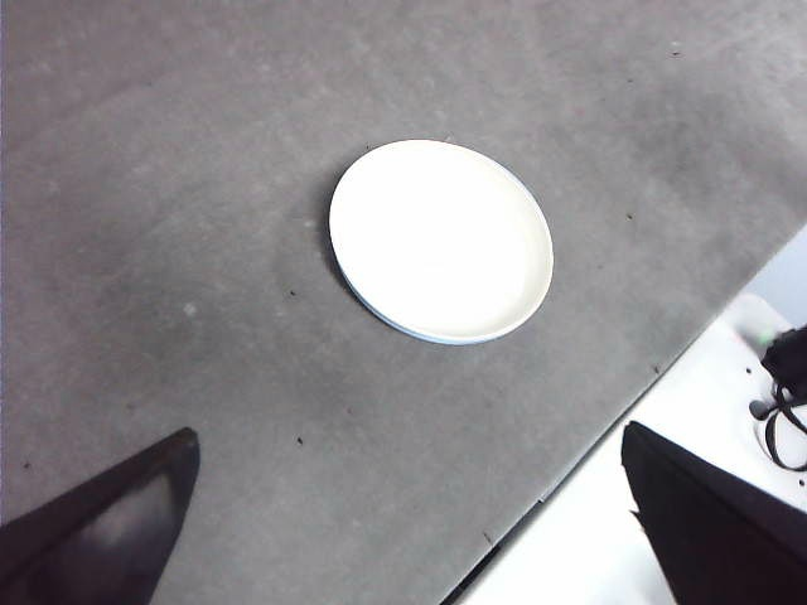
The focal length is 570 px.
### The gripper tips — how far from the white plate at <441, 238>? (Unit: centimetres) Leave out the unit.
40.4

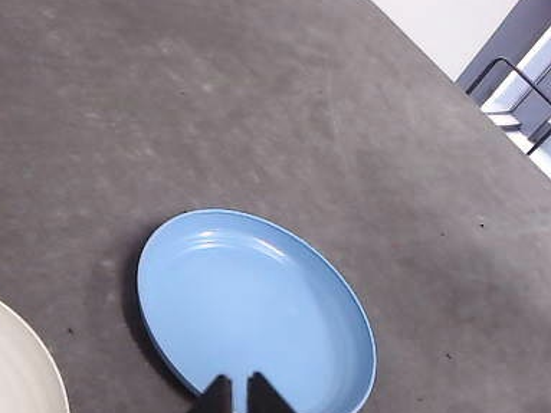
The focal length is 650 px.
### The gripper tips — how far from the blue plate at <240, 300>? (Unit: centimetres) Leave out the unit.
38.8

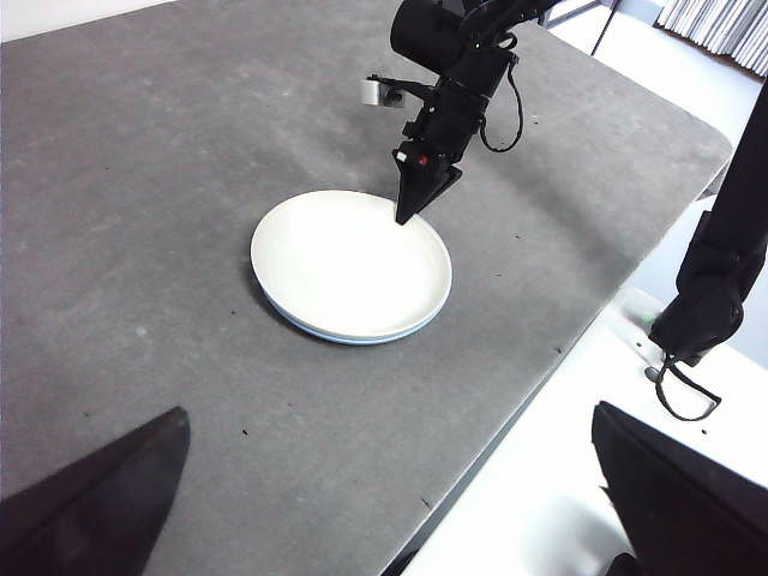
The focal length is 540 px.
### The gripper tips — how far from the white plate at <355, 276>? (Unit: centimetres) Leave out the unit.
44.6

